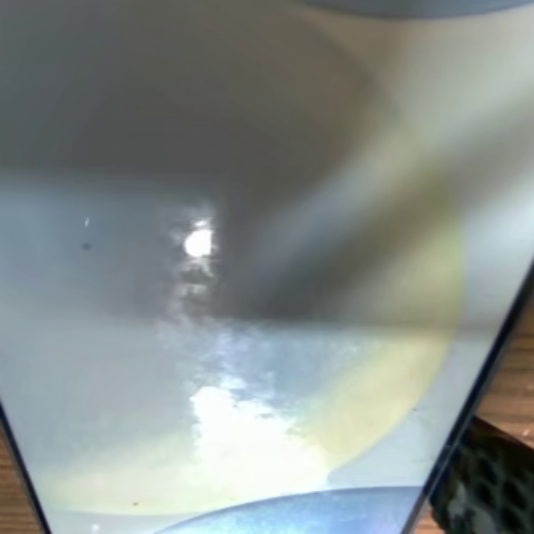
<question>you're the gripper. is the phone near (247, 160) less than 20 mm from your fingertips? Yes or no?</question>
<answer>no</answer>
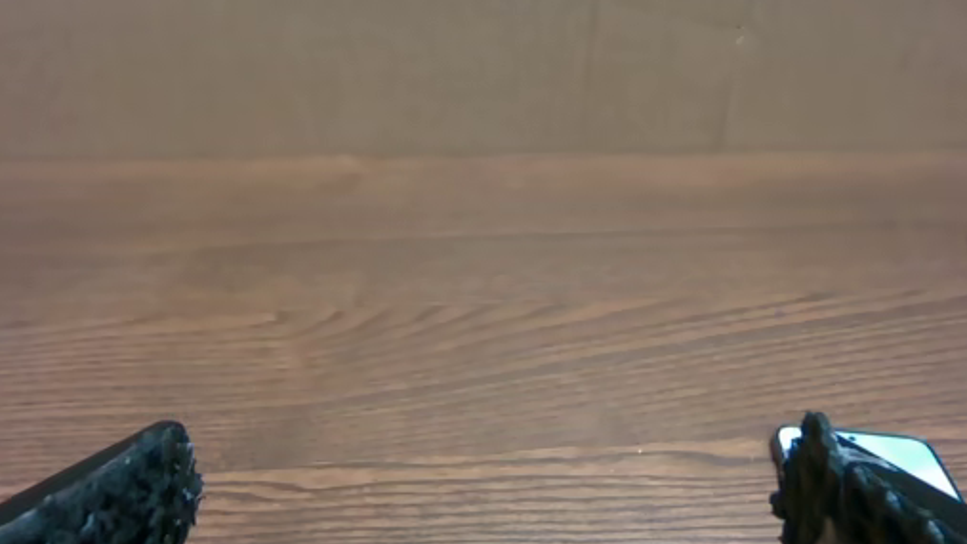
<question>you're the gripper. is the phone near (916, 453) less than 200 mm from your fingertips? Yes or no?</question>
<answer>no</answer>
